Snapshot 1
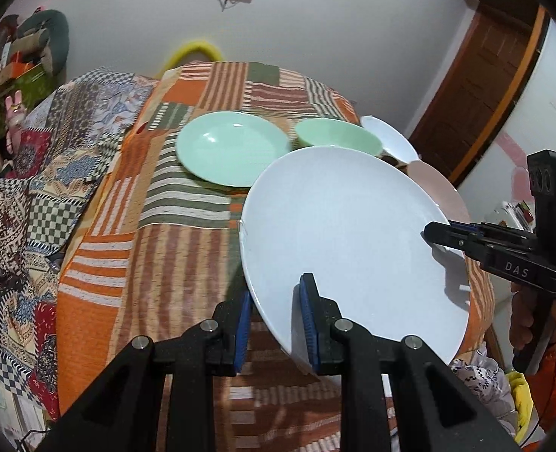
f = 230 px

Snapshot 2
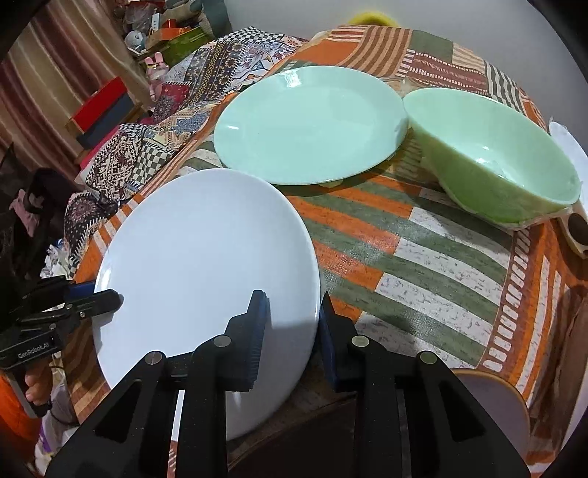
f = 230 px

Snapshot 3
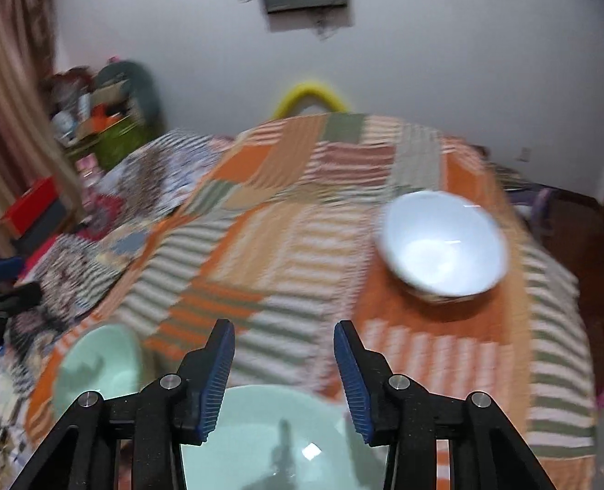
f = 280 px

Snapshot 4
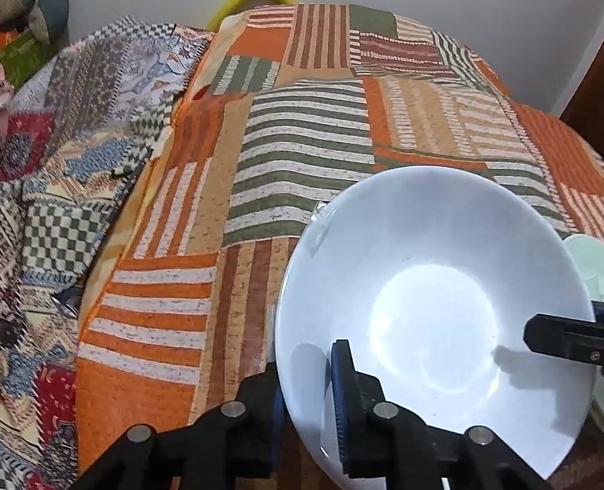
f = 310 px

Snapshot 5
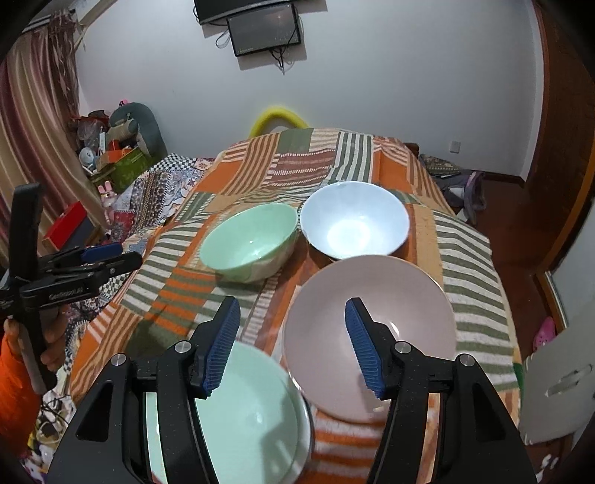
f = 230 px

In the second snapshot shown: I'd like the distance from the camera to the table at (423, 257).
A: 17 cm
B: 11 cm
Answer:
B: 11 cm
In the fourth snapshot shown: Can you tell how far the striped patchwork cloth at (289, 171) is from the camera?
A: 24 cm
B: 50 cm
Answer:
A: 24 cm
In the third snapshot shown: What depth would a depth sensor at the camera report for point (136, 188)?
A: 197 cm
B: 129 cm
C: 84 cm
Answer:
C: 84 cm
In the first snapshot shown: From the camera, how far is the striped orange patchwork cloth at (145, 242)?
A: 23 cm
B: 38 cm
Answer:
A: 23 cm
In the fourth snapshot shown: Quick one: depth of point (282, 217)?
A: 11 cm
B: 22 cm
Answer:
B: 22 cm
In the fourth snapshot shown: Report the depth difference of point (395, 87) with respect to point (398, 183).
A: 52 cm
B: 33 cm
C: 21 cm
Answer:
C: 21 cm
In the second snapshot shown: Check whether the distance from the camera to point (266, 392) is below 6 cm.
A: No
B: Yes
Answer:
A: No
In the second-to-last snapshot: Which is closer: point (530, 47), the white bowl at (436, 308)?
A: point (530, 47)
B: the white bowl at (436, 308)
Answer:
B: the white bowl at (436, 308)
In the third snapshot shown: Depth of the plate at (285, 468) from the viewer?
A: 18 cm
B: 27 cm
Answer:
A: 18 cm
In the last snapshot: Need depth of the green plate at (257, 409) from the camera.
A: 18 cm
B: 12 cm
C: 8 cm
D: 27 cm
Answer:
A: 18 cm
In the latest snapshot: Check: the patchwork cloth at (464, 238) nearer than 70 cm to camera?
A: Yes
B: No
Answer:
A: Yes
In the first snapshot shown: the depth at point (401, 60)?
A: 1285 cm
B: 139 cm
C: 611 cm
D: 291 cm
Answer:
B: 139 cm
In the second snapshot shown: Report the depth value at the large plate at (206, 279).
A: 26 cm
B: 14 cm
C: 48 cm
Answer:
B: 14 cm
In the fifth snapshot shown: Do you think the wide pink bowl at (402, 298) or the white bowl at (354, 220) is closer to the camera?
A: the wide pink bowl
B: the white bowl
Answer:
A: the wide pink bowl
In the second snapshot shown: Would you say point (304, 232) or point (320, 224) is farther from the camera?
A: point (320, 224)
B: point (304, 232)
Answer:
A: point (320, 224)
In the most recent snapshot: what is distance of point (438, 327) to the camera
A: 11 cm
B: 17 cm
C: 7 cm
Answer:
B: 17 cm
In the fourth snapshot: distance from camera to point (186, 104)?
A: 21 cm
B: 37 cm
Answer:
B: 37 cm
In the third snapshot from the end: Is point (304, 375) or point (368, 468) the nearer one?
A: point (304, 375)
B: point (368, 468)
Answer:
B: point (368, 468)
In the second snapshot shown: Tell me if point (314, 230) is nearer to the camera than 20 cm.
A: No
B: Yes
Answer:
B: Yes
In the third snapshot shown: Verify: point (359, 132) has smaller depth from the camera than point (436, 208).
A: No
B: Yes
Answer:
A: No
